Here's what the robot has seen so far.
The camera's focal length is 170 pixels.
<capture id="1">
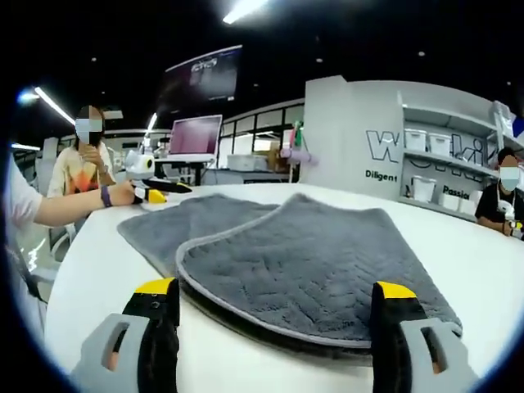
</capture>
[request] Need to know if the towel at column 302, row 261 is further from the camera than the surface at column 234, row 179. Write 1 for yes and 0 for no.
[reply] 0
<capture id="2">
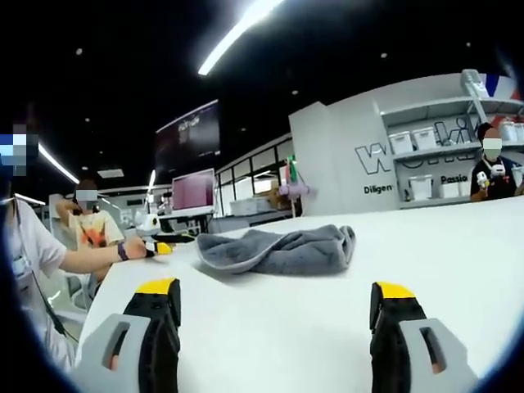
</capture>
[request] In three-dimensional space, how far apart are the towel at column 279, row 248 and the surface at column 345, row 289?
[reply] around 5.7 in
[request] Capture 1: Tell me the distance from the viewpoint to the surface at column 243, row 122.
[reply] around 197.2 in
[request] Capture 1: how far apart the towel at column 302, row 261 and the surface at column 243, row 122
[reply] around 220.9 in
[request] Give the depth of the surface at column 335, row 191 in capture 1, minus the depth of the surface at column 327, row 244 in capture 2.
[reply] 28.0 in
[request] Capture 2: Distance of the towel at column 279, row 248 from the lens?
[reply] around 11.9 in
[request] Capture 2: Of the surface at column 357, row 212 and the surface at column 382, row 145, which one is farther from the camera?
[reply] the surface at column 357, row 212
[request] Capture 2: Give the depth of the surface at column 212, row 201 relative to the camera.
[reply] around 38.3 in
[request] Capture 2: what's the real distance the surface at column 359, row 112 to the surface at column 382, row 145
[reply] around 27.5 in
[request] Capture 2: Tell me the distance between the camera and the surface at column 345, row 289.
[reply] around 7.4 in
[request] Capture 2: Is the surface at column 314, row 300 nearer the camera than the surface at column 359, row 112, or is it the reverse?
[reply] the surface at column 314, row 300
